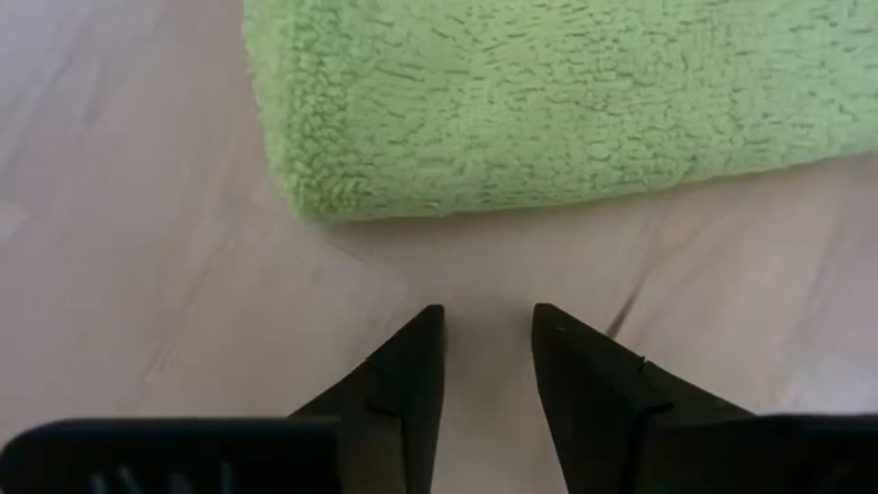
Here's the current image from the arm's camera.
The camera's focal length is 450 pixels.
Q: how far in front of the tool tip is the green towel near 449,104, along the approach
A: about 0.3 in
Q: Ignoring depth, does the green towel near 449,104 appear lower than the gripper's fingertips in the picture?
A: no
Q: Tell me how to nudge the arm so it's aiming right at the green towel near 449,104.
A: 0.3 in left, 2.1 in up
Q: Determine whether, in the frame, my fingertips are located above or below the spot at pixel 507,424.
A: above
